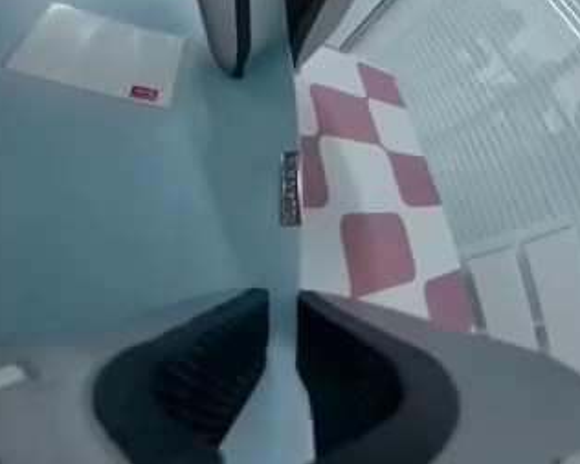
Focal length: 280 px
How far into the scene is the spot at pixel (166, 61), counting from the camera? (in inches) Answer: The camera is 5.3 inches from the spot at pixel (166, 61).
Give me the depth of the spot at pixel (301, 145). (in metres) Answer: Around 0.214 metres.
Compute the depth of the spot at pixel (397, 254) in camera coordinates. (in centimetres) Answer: That's 23.7 centimetres.
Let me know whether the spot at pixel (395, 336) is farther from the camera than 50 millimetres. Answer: yes
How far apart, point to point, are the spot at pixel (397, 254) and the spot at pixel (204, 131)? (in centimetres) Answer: Close to 18.6 centimetres.
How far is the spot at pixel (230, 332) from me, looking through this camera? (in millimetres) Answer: Roughly 88 millimetres.
